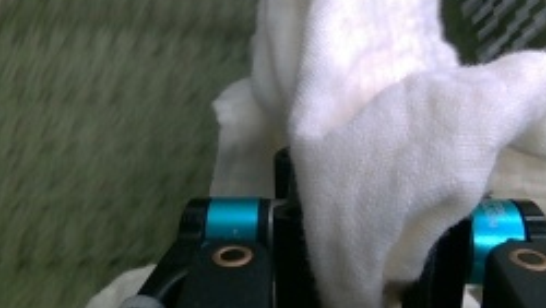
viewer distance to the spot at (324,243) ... 8 cm.
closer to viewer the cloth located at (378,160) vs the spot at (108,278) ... The cloth located at (378,160).
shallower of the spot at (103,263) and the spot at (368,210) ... The spot at (368,210).
